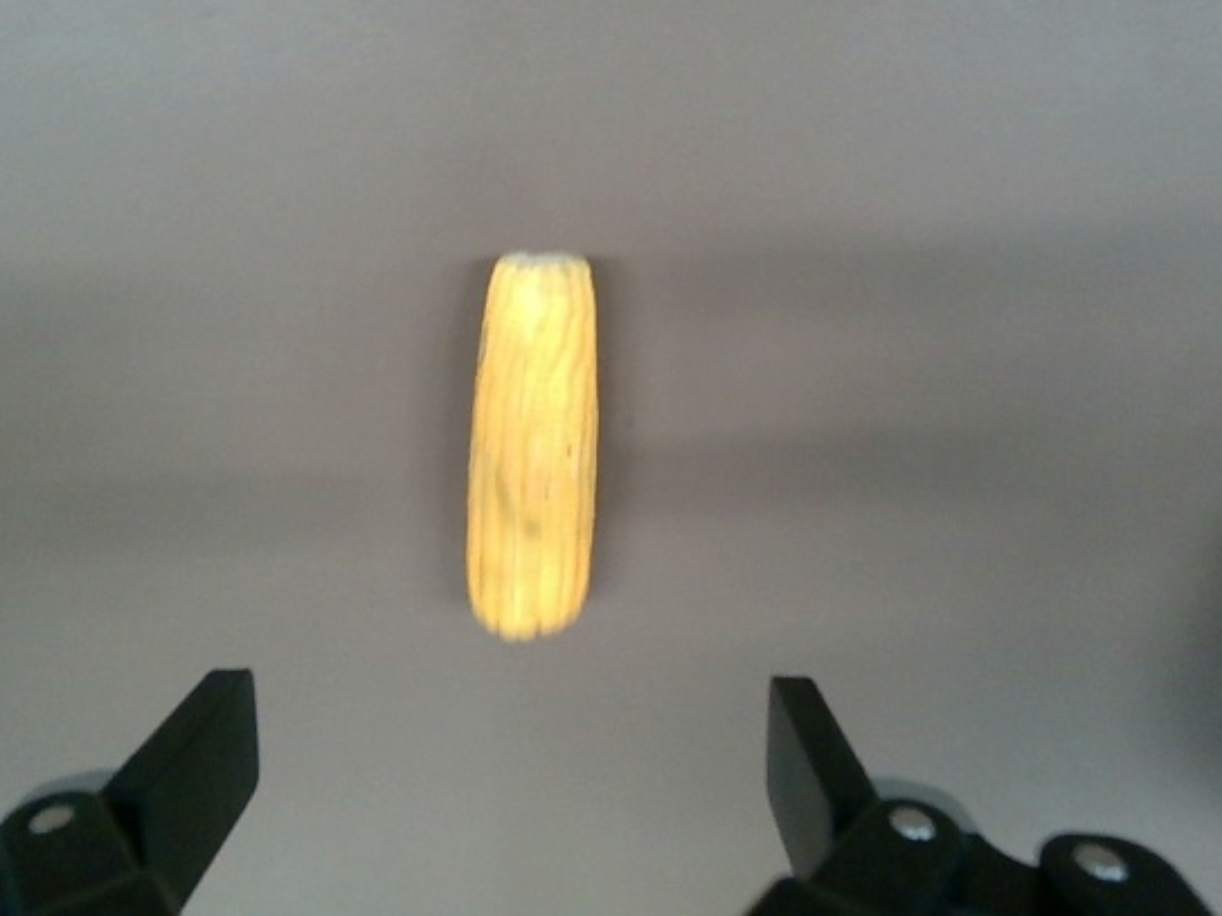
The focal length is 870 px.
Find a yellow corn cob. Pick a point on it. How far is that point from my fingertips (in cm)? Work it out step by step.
Where the fingertips would meet: pixel (519, 696), depth ≈ 16.4 cm
Yellow corn cob: pixel (534, 415), depth ≈ 31.9 cm
Forward = object depth - fingertip depth = 31.9 - 16.4 = 15.5 cm
Right of the fingertips ≈ -0.5 cm
Down from the fingertips ≈ -4.7 cm
Distance = √(forward² + right² + down²) = √(15.5² + (-0.5)² + (-4.7)²) = 16.2 cm
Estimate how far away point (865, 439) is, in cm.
37.2
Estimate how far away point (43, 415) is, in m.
0.361
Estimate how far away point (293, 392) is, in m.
0.361
